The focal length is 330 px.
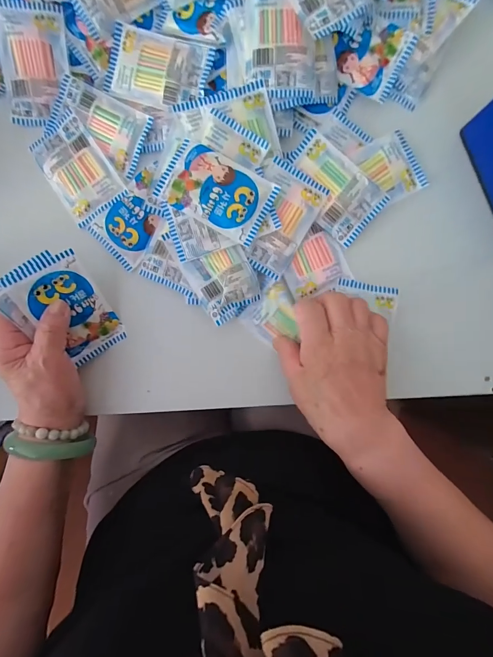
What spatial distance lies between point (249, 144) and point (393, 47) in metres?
0.171

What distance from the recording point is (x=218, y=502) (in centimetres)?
25.0

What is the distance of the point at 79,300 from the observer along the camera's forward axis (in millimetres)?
313

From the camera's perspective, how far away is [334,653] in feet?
0.510

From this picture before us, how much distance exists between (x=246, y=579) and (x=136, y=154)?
1.233ft

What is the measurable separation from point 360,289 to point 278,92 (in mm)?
205

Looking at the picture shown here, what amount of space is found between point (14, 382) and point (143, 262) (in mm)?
158

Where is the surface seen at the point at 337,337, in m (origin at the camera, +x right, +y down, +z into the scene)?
(0.076, 0.008, 0.277)

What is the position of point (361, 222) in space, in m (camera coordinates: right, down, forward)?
(0.115, -0.107, 0.331)

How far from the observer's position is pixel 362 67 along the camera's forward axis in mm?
322

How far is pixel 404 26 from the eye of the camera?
315mm

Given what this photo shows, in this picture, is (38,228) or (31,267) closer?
(31,267)

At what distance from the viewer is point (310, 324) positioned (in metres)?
0.290

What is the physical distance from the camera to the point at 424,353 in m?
0.698

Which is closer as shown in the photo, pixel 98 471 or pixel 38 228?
pixel 98 471

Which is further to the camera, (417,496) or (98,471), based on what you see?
(98,471)

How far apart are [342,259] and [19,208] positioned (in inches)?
18.34

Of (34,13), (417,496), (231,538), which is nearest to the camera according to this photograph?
(231,538)

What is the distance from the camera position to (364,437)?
0.272m

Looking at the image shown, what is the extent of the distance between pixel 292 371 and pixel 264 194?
6.63 inches

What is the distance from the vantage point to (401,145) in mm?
332

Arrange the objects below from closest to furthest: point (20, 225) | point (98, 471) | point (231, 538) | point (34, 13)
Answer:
point (231, 538), point (34, 13), point (98, 471), point (20, 225)

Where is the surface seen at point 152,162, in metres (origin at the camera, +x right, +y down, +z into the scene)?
(-0.097, -0.172, 0.340)
